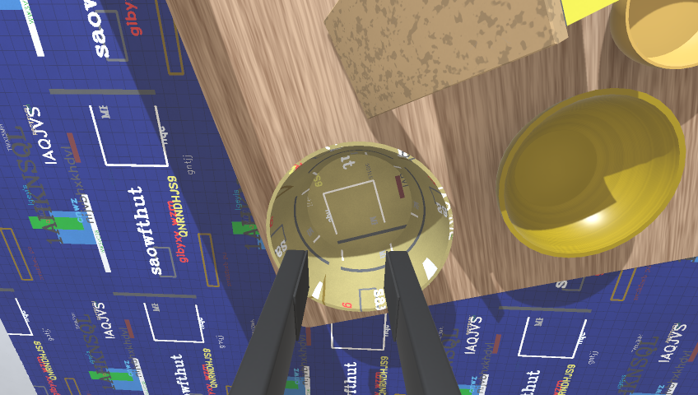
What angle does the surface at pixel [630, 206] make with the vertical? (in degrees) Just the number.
24

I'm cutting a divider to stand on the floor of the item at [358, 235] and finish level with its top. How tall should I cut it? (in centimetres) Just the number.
4.5

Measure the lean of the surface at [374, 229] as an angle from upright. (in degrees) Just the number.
90

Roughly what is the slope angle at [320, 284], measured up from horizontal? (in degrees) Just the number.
78

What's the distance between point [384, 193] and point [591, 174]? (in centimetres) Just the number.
13.6

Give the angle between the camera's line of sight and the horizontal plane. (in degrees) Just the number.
71

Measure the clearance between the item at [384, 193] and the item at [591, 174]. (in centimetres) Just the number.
3.5

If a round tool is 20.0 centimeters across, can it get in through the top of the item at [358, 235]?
no

